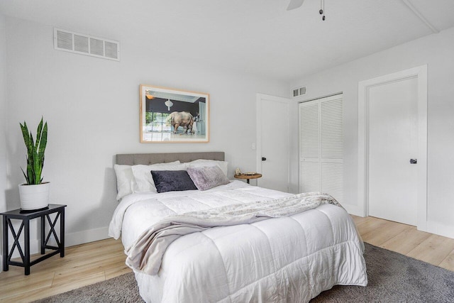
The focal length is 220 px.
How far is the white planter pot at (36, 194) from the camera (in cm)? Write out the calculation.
Edges: (19, 196), (49, 196)
Actual span ≈ 29.4 cm
Span in pixels = 49 - 19 = 30 px
Distance = focal length · actual span / span in pixels = 220 · 29.4 / 30 = 215.6 cm
